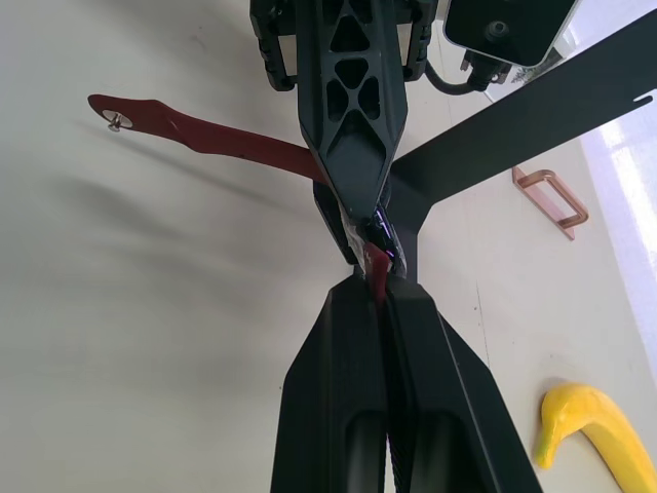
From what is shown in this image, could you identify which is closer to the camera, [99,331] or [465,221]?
[99,331]

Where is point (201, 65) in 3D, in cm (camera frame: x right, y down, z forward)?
(-6.8, -9.7, 21.5)

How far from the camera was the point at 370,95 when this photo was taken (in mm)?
100

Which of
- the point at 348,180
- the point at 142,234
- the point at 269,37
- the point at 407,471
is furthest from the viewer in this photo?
the point at 142,234

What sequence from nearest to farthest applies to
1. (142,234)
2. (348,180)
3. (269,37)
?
(348,180) < (269,37) < (142,234)

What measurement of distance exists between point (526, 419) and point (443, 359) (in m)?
0.29

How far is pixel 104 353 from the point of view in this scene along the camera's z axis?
5.68 inches

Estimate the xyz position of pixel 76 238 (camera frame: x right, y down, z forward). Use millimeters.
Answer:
(-94, -3, 150)

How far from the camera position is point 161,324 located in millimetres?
160

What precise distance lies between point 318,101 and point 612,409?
0.38 metres

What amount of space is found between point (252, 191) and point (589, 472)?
35.5 centimetres

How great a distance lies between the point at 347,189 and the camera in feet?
0.32

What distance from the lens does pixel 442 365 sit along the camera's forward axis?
6.3 centimetres

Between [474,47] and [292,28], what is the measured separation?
0.07 metres

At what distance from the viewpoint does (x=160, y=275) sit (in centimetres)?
16.6

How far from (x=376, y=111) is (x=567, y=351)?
15.01 inches

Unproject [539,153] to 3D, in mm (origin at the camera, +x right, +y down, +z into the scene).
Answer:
(109, -49, 212)

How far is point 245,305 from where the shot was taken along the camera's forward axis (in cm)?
18.6

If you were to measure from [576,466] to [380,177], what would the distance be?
348 mm

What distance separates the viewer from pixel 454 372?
62mm

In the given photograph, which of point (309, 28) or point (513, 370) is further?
point (513, 370)

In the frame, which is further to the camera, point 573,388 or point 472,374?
point 573,388

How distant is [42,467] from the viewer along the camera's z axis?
0.408 feet
